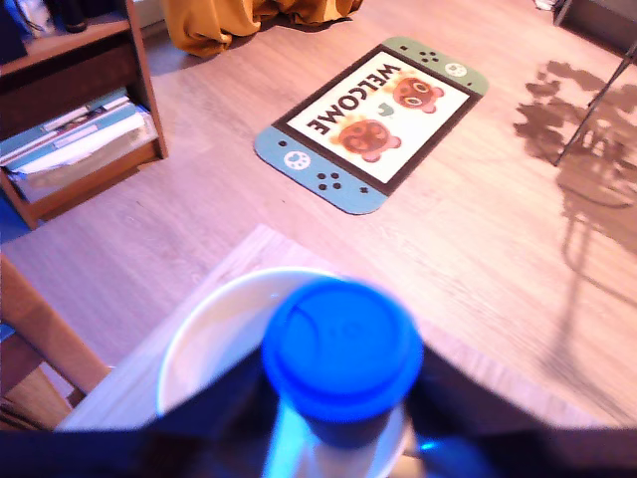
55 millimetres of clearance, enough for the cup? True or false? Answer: true
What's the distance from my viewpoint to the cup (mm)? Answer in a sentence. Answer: The distance between the lens and the cup is 99 millimetres.
